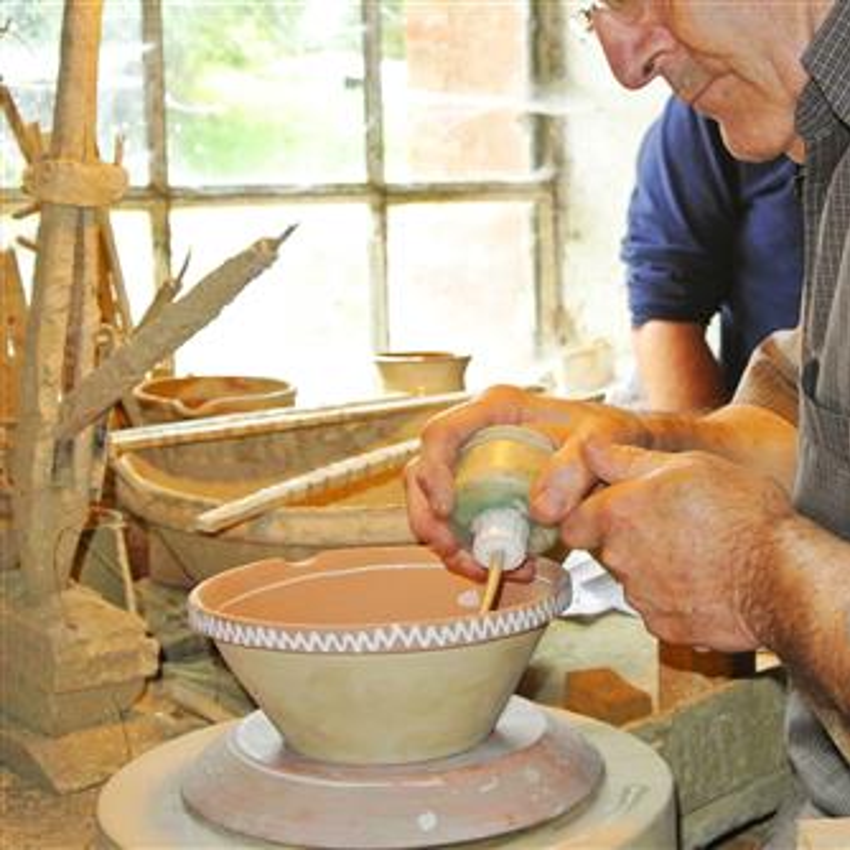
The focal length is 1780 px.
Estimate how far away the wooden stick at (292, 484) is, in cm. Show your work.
Opposite edges: (194, 527), (419, 445)
Actual span ≈ 33.5 cm
Span in the image = sqrt((419 - 194)^2 + (527 - 445)^2) = 239 px
Depth = focal length * actual span / span in the image = 1780 * 33.5 / 239 = 249.5 cm
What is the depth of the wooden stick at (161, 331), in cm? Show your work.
Opposite edges: (55, 435), (296, 224)
Actual span ≈ 41.8 cm
Span in the image = sqrt((296 - 55)^2 + (435 - 224)^2) = 320 px
Depth = focal length * actual span / span in the image = 1780 * 41.8 / 320 = 232.5 cm
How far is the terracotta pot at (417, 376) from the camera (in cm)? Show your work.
Opposite edges: (374, 364), (469, 364)
Actual span ≈ 19.2 cm
Span in the image = 469 - 374 = 95 px
Depth = focal length * actual span / span in the image = 1780 * 19.2 / 95 = 359.7 cm
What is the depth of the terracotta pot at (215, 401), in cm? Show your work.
Opposite edges: (136, 401), (294, 387)
Actual span ≈ 30.2 cm
Span in the image = sqrt((294 - 136)^2 + (401 - 387)^2) = 159 px
Depth = focal length * actual span / span in the image = 1780 * 30.2 / 159 = 338.1 cm
